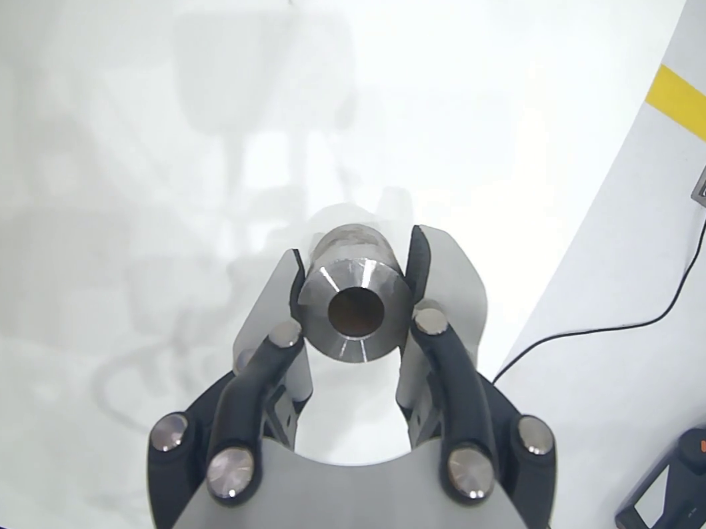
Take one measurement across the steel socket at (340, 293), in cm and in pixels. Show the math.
Real size ≈ 3.4 cm
Endpoints: (300, 293), (411, 293)
Size in pixels = 411 - 300 = 111 px
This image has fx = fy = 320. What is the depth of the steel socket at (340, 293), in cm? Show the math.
Depth = focal length × real size / size in pixels = 320 × 3.4 / 111 = 9.8 cm
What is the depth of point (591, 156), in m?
0.153
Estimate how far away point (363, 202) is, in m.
0.146
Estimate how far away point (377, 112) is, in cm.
13.6
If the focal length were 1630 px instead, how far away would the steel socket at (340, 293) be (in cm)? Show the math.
Depth = focal length × real size / size in pixels = 1630 × 3.4 / 111 = 49.9 cm
